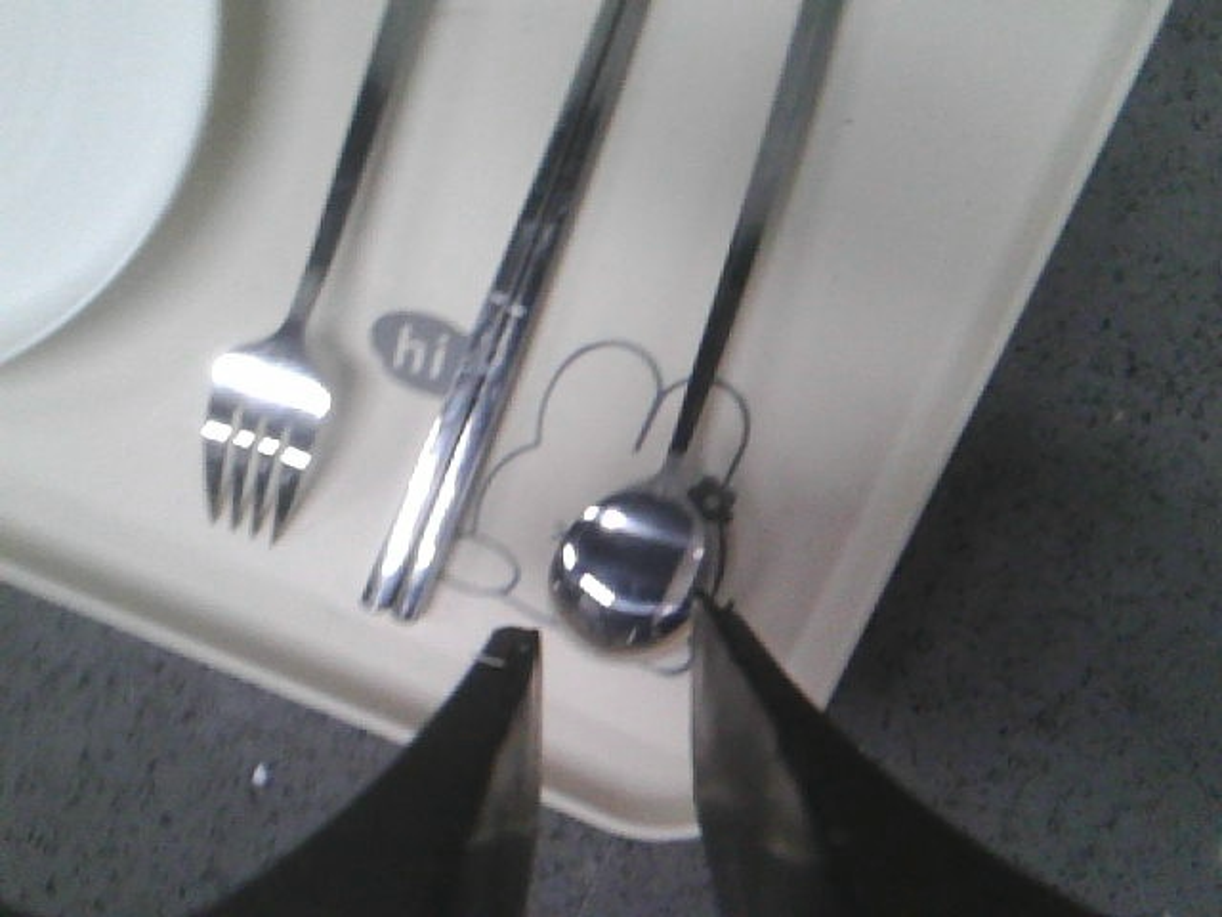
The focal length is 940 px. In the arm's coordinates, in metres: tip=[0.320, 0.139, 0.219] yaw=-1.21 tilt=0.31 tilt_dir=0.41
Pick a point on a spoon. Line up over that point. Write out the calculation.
Spoon: pixel (634, 562)
Spot straight below the gripper: (632, 552)
Gap right in the image ≈ 0.001 m
Gap up in the image ≈ -0.003 m
Image right, in the arm's axes = (cos(yaw), sin(yaw)) = (cos(-1.21), sin(-1.21)) = (0.353, -0.936)
Image up, in the arm's axes = (-sin(yaw), cos(yaw)) = (0.936, 0.353)
Move = gap right × image right + gap up × image up = 0.001 × (0.353, -0.936) + (-0.003) × (0.936, 0.353) = (-0.002, -0.002) m
New position = tip + move = (0.320, 0.139) + (-0.002, -0.002) = (0.318, 0.137) m
Length of the move = √((-0.002)² + (-0.002)²) = 0.003 m
Already lined up (within 0.02 m)? 0.003 < 0.02, so yes
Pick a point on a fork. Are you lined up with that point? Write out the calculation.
Fork: pixel (270, 405)
Spot straight below the gripper: (632, 552)
Gap right in the image ≈ -0.076 m
Gap up in the image ≈ 0.036 m
Image right, in the arm's axes = (cos(yaw), sin(yaw)) = (cos(-1.21), sin(-1.21)) = (0.353, -0.936)
Image up, in the arm's axes = (-sin(yaw), cos(yaw)) = (0.936, 0.353)
Move = gap right × image right + gap up × image up = -0.076 × (0.353, -0.936) + 0.036 × (0.936, 0.353) = (0.007, 0.084) m
New position = tip + move = (0.320, 0.139) + (0.007, 0.084) = (0.327, 0.223) m
Length of the move = √(0.007² + 0.084²) = 0.084 m
Lined up (within 0.02 m)? 0.084 ≥ 0.02, so no
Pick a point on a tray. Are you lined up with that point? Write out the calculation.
Tray: pixel (965, 115)
Spot straight below the gripper: (632, 552)
Gap right in the image ≈ 0.076 m
Gap up in the image ≈ 0.095 m
Image right, in the arm's axes = (cos(yaw), sin(yaw)) = (cos(-1.21), sin(-1.21)) = (0.353, -0.936)
Image up, in the arm's axes = (-sin(yaw), cos(yaw)) = (0.936, 0.353)
Move = gap right × image right + gap up × image up = 0.076 × (0.353, -0.936) + 0.095 × (0.936, 0.353) = (0.116, -0.038) m
New position = tip + move = (0.320, 0.139) + (0.116, -0.038) = (0.436, 0.101) m
Length of the move = √(0.116² + (-0.038)²) = 0.122 m
Lined up (within 0.02 m)? 0.122 ≥ 0.02, so no
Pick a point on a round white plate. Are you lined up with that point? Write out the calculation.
Round white plate: pixel (104, 81)
Spot straight below the gripper: (632, 552)
Gap right in the image ≈ -0.110 m
Gap up in the image ≈ 0.107 m
Image right, in the arm's axes = (cos(yaw), sin(yaw)) = (cos(-1.21), sin(-1.21)) = (0.353, -0.936)
Image up, in the arm's axes = (-sin(yaw), cos(yaw)) = (0.936, 0.353)
Move = gap right × image right + gap up × image up = -0.110 × (0.353, -0.936) + 0.107 × (0.936, 0.353) = (0.061, 0.141) m
New position = tip + move = (0.320, 0.139) + (0.061, 0.141) = (0.381, 0.280) m
Length of the move = √(0.061² + 0.141²) = 0.154 m
Lined up (within 0.02 m)? 0.154 ≥ 0.02, so no
